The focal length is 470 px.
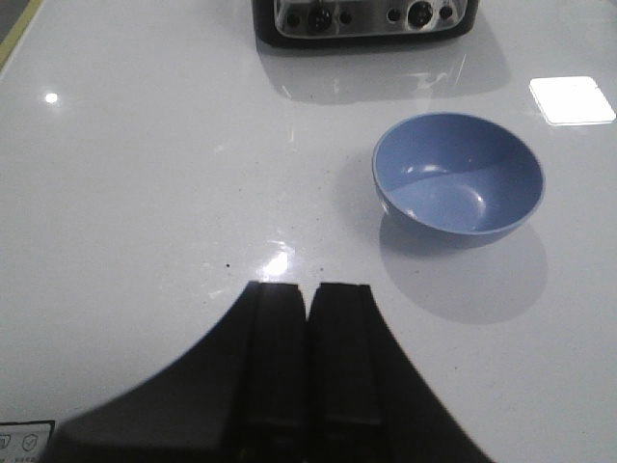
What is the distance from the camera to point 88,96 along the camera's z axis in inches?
21.29

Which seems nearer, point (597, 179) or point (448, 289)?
point (448, 289)

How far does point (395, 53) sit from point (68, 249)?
41.9cm

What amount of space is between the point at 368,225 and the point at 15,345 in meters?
0.292

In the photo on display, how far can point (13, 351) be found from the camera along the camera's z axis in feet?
1.160

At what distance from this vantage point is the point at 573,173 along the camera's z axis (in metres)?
0.449

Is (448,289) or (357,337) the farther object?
(448,289)

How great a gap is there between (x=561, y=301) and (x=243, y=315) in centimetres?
34.4

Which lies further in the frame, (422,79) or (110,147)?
(422,79)

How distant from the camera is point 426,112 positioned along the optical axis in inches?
20.06

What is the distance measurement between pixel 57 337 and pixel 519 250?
37.3 centimetres

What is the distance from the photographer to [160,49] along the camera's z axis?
596 millimetres

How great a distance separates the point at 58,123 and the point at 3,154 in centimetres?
6.2

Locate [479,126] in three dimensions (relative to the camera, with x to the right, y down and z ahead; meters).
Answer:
(0.151, -0.074, 0.422)

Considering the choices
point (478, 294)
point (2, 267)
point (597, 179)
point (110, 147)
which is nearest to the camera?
point (478, 294)

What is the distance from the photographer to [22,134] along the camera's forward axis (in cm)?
50.4

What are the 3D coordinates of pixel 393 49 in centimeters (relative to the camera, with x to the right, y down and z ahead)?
(10.4, -19.6, 58.2)

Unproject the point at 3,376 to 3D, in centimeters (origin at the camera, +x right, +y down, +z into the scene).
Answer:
(-22.0, 12.0, 34.2)

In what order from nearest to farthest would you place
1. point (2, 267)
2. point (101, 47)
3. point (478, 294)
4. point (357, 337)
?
point (357, 337), point (478, 294), point (2, 267), point (101, 47)

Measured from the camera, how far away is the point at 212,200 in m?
0.440

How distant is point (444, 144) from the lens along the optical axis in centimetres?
43.7

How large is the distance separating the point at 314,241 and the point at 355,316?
0.307 meters

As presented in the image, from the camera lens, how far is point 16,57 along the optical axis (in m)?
0.595
